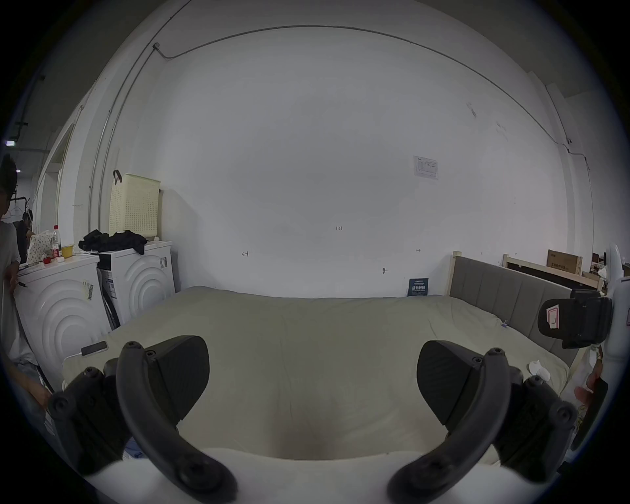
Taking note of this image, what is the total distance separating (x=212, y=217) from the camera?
1.21 metres

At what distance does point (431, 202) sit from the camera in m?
1.20

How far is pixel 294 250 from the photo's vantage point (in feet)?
4.07

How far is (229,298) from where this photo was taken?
3.547 ft

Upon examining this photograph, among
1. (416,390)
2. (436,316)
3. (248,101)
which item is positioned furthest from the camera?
(248,101)

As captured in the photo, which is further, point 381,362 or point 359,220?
point 359,220

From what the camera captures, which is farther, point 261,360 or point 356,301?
point 356,301

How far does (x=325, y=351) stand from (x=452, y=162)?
64.92 inches

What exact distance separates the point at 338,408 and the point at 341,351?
265 mm

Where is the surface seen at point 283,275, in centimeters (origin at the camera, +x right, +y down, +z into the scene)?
(-22.4, 15.5, 126.3)

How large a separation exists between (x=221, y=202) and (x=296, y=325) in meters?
0.98

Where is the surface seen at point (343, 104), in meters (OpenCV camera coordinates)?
(0.207, -1.102, 1.088)

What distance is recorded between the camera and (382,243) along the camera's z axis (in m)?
1.24

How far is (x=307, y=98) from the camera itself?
42.50 inches

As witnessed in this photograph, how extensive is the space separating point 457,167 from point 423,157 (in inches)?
14.25

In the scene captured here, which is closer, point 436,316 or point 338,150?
point 436,316

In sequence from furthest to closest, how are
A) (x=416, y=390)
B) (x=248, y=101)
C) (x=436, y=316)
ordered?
1. (x=248, y=101)
2. (x=436, y=316)
3. (x=416, y=390)

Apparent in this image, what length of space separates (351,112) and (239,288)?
5.063ft

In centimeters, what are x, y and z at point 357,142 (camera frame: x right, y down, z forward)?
(29.7, -77.5, 113.6)

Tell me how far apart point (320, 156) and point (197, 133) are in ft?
3.41

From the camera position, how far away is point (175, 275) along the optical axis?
4.166ft

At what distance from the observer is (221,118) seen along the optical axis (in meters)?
1.09

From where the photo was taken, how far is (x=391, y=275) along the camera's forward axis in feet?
4.17
